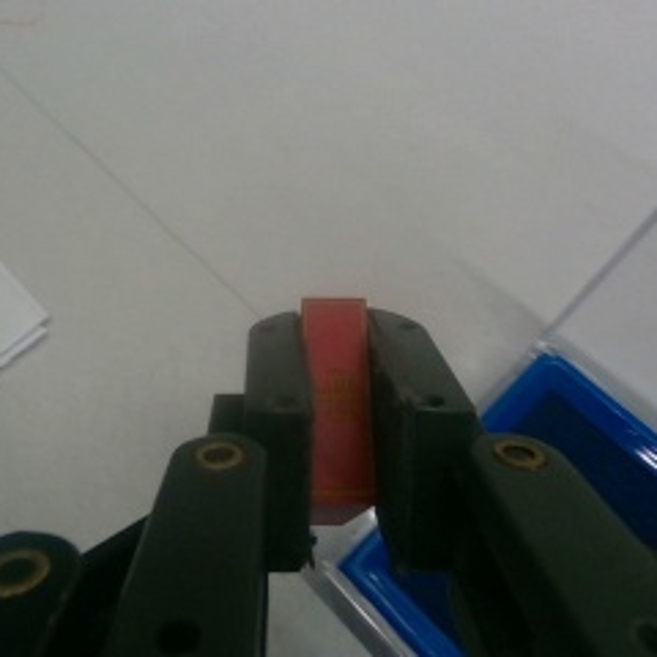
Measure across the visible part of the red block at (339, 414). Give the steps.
True size ≈ 3.9 cm
Edge pixels: (334, 298), (344, 522)
Apparent size = √((344 - 334)² + (522 - 298)²) = 224 px
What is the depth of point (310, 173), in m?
0.212
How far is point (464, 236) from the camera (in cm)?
19.9
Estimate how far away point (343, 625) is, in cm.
14.7
